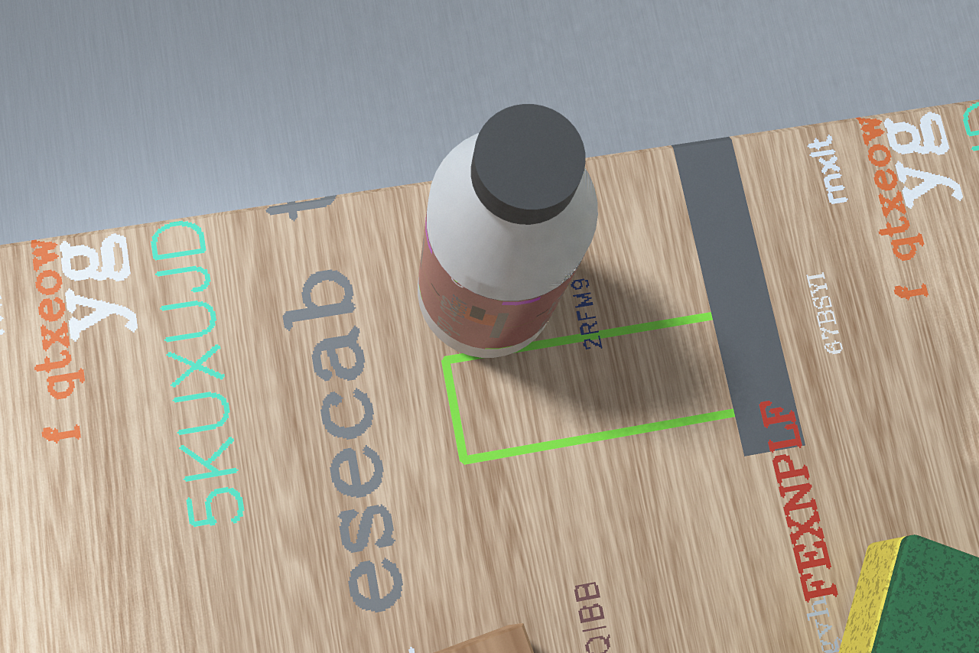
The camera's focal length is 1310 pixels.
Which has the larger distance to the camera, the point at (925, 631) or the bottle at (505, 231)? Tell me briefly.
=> My answer is the point at (925, 631).
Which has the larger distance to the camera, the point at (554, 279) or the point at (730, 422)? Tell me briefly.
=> My answer is the point at (730, 422).
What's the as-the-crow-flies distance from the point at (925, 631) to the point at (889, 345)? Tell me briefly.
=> ~11.2 centimetres
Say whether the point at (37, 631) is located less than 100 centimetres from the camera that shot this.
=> Yes.
